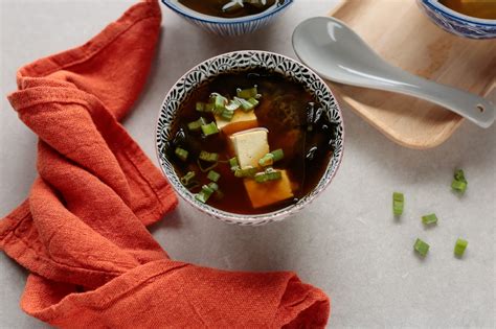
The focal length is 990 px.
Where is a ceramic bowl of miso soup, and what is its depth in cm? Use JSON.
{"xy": [250, 136], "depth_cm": 62.8}
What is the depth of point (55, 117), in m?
0.650
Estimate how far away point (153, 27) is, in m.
0.708
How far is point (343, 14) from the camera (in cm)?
71.1
